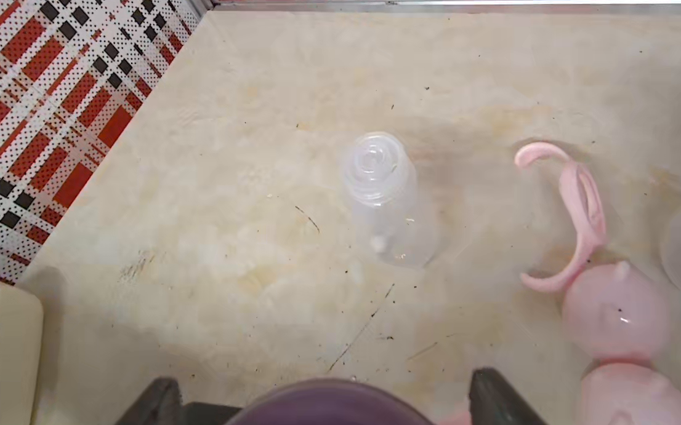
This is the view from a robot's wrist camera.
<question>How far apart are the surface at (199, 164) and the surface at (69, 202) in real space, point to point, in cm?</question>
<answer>27.0 cm</answer>
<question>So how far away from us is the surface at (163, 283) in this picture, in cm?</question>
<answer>49.4 cm</answer>
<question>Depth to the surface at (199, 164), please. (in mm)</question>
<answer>571 mm</answer>
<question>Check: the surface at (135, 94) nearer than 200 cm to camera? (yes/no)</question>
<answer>yes</answer>
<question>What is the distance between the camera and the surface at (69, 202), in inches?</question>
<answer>26.2 in</answer>
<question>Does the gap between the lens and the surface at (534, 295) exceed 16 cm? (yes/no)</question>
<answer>yes</answer>
